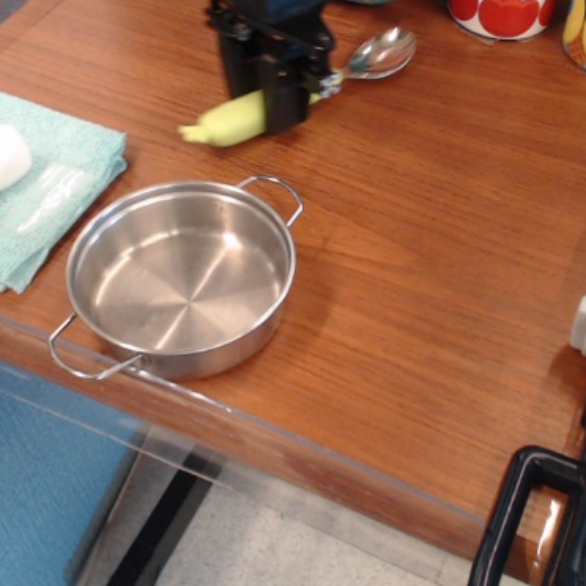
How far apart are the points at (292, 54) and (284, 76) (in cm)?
1.2
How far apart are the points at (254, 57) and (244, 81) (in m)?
0.01
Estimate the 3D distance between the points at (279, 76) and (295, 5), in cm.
3.7
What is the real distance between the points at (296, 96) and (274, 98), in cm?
1.8
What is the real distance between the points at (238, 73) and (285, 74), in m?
0.05
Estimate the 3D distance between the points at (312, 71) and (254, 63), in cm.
6.1
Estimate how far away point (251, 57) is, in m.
0.52
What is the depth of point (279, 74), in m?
0.48
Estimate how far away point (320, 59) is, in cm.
46.5
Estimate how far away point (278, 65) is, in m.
0.47
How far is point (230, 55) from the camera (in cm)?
50.6
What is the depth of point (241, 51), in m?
0.51
